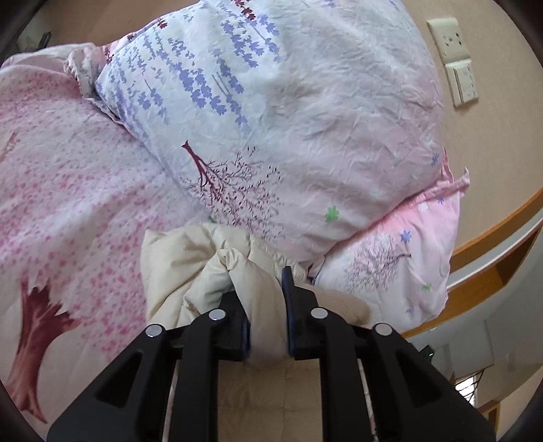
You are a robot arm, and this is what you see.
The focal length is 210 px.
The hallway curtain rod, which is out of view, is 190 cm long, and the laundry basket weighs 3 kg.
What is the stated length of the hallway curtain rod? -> The stated length of the hallway curtain rod is 190 cm.
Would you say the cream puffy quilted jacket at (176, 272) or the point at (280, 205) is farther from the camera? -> point at (280, 205)
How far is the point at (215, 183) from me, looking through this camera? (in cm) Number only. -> 18.5
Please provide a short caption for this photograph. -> Gripper holding cream padded fabric on a bed
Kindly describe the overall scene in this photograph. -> A black gripper is pinching a cream-coloured, padded piece of fabric on a bed. The bedding is pale with a pink and blue floral pattern, and pillows in similar prints rest behind the fabric. A beige wall with a white switch or socket panel is visible in the background.
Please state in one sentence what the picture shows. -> The picture shows a black gripper grasping cream padded fabric on a bed with floral bedding and pillows.
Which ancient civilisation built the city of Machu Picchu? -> Machu Picchu was built by the Inca civilisation.
